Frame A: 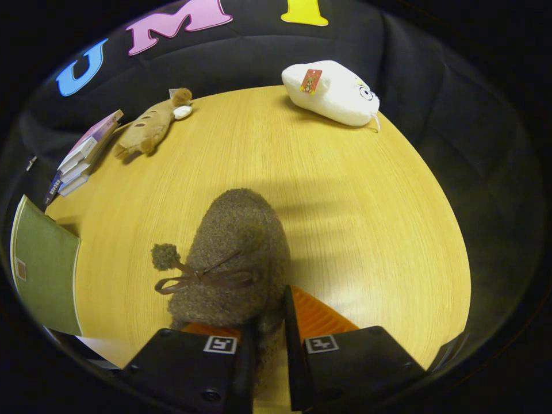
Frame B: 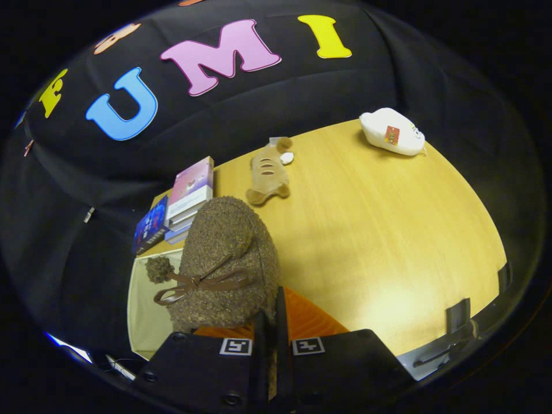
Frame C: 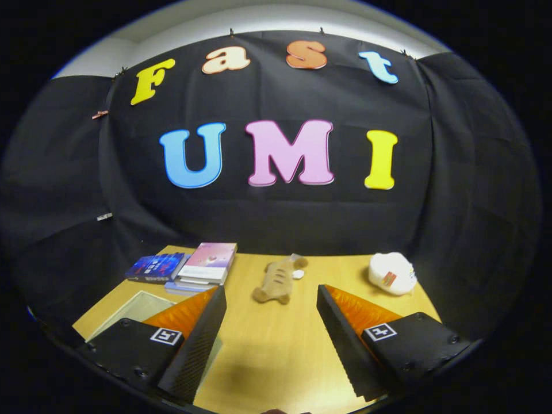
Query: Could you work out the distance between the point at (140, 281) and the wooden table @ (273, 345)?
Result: Around 0.552 m, point to point.
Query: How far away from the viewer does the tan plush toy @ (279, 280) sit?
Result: 0.543 m from the camera.
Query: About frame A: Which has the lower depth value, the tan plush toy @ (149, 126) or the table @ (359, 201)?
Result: The table.
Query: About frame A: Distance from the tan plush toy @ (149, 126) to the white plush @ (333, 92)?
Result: Approximately 0.358 m.
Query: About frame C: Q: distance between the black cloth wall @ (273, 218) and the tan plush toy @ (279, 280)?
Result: Best guess: 0.357 m.
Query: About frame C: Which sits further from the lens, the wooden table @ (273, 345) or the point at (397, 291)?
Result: The point at (397, 291) is the farther one.
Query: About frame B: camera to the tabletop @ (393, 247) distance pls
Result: 0.315 m, roughly.
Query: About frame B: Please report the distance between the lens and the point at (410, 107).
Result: Depth: 0.626 m.
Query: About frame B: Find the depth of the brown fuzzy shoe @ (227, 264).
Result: I'd estimate 0.113 m.
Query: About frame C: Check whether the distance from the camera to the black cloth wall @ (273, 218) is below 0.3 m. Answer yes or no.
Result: No
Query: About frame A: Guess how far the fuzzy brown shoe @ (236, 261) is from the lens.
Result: 0.116 m or so.
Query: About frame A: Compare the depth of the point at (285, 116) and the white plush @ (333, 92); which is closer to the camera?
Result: The white plush @ (333, 92), it seems.
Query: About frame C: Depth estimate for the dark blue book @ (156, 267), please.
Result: About 0.578 m.
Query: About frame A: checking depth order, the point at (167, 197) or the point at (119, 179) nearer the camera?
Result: I'd say the point at (167, 197).
